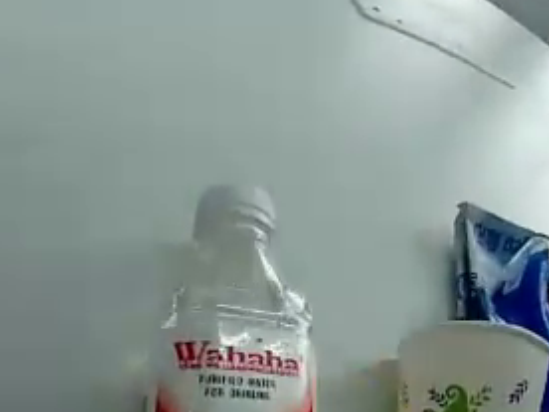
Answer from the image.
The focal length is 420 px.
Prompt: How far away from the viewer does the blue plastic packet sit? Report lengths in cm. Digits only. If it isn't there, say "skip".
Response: 21.1

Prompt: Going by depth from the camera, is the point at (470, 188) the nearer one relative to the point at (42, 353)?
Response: Nope.

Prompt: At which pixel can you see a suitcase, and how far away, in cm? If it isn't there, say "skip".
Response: skip

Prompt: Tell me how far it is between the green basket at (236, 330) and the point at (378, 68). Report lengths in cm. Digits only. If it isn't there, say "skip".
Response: skip

